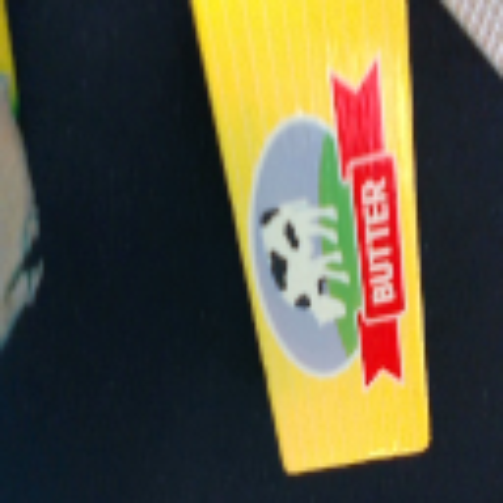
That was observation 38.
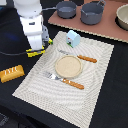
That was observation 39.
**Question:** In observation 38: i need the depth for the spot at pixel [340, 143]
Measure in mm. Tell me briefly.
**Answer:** It's about 87 millimetres away.

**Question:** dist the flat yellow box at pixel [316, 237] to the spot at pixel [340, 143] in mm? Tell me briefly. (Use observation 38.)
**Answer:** About 15 millimetres apart.

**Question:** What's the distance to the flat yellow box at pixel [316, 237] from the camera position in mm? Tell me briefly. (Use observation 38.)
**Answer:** Somewhere near 93 millimetres.

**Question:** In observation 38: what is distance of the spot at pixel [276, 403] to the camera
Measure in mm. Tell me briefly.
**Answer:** 108 millimetres from the camera.

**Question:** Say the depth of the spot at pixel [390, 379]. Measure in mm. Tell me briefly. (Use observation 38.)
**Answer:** Its depth is about 105 millimetres.

